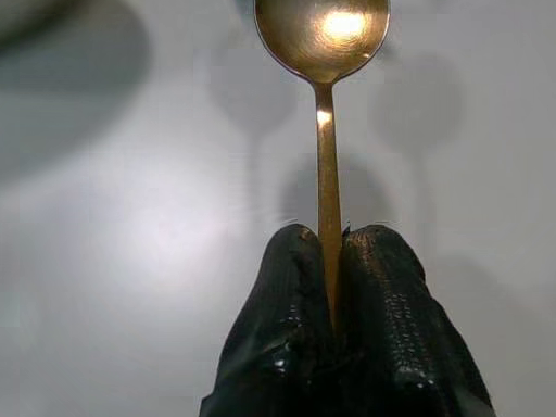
From the camera's point of view, is the spot at x=166, y=138 more than 13 in away?
Options: Yes | No
No
Compared with the spot at x=421, y=15, is the spot at x=37, y=211 farther from the camera?
Options: Yes | No
No
If I'm looking through this camera, how far away is the spot at x=300, y=42?
Options: 5 in | 2 in | 3 in
5 in
